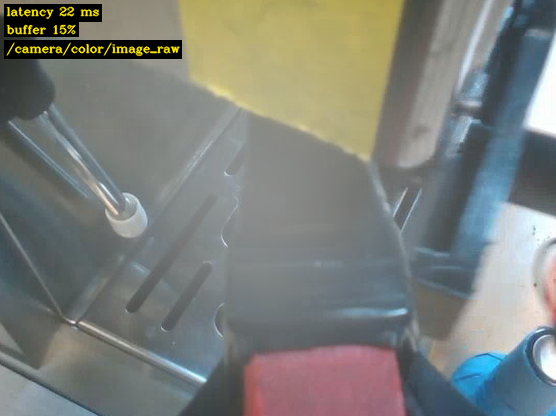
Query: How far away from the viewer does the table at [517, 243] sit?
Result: 34.5cm
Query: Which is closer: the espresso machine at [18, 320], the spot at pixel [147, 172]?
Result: The espresso machine at [18, 320]
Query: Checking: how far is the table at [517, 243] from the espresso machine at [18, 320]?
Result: 25.6cm
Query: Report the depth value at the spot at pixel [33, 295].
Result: 22.4cm
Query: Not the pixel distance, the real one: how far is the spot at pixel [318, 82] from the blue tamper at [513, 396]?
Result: 21.2cm
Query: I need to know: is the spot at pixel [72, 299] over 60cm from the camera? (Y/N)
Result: N
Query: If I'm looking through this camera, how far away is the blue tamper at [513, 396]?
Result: 24.4cm
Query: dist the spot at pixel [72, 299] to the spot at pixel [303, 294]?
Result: 18.2cm
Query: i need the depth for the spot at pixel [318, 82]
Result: 7.3cm
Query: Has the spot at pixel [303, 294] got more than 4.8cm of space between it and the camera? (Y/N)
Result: Y
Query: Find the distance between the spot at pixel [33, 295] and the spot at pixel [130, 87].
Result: 8.1cm
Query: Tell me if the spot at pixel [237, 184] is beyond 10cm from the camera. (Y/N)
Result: Y
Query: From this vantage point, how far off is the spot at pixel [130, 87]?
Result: 22.4cm
